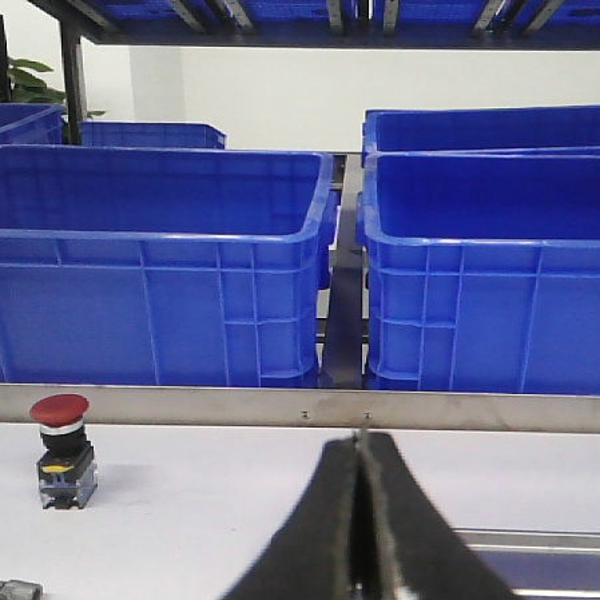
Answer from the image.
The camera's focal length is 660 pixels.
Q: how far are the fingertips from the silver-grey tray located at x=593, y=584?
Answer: About 0.346 m straight-line.
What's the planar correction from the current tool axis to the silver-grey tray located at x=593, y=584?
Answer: It's 0.144 m to the right and 0.227 m down in the gripper's frame.
